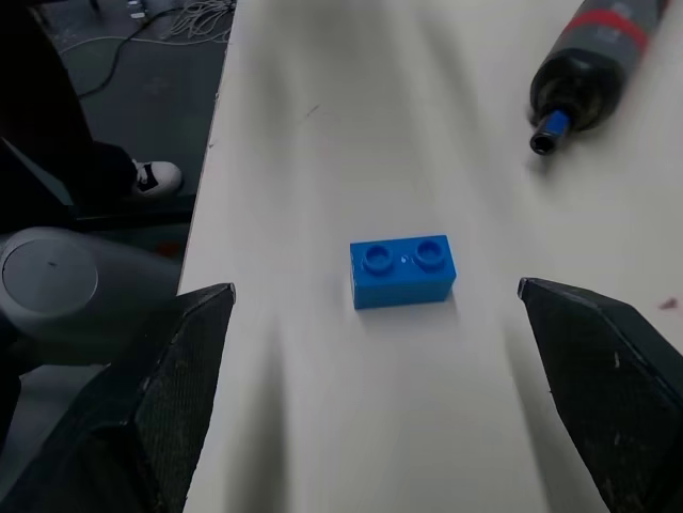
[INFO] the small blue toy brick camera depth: 136 millimetres
